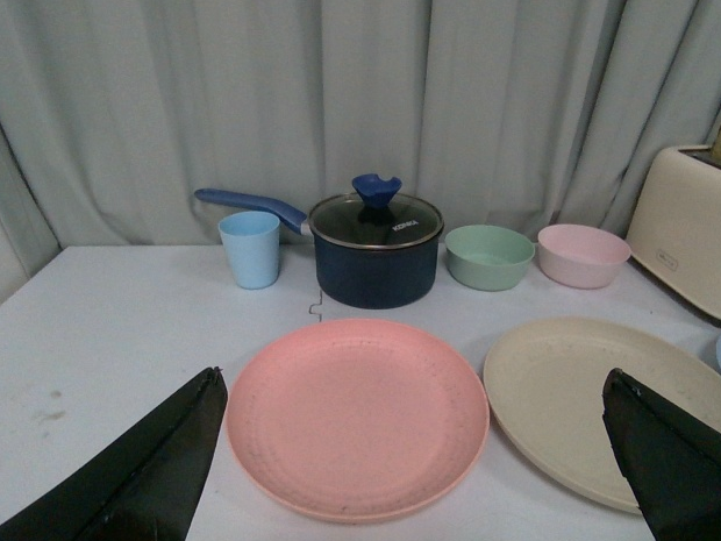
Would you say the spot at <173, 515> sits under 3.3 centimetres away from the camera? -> No
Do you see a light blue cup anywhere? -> Yes
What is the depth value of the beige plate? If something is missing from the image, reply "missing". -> 43.2 centimetres
